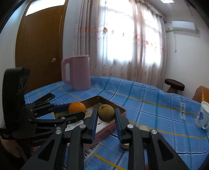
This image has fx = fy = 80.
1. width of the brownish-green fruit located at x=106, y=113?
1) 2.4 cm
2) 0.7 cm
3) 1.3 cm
1) 2.4 cm
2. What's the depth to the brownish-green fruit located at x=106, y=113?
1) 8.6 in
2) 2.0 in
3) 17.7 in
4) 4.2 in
4) 4.2 in
